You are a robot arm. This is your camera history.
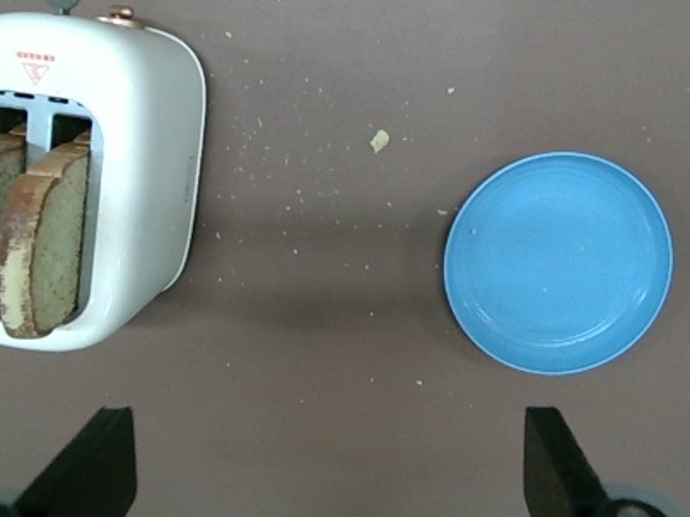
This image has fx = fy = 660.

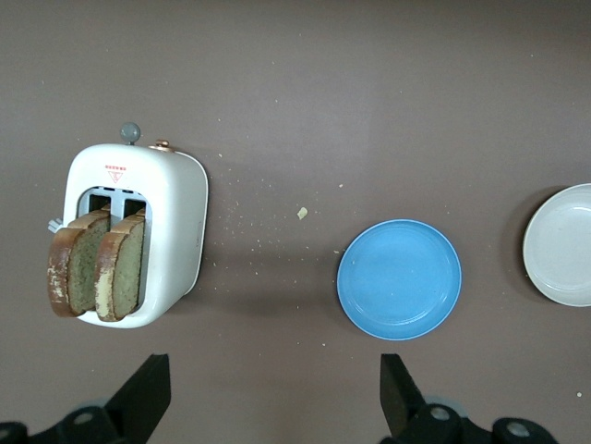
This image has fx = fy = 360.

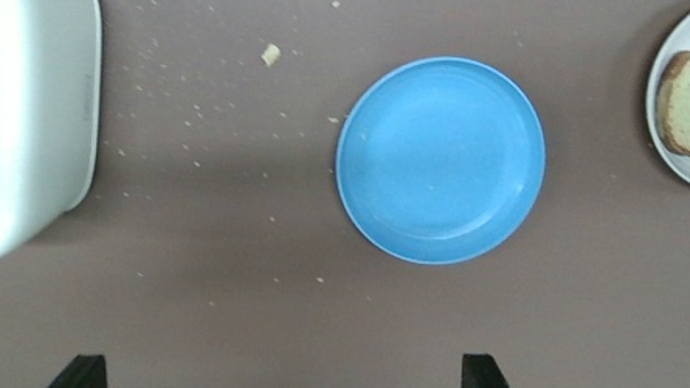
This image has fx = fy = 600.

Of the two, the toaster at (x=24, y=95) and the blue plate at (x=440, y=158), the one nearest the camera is the toaster.
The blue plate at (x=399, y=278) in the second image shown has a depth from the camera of 58.8 cm.
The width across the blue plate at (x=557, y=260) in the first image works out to 20.0 cm.
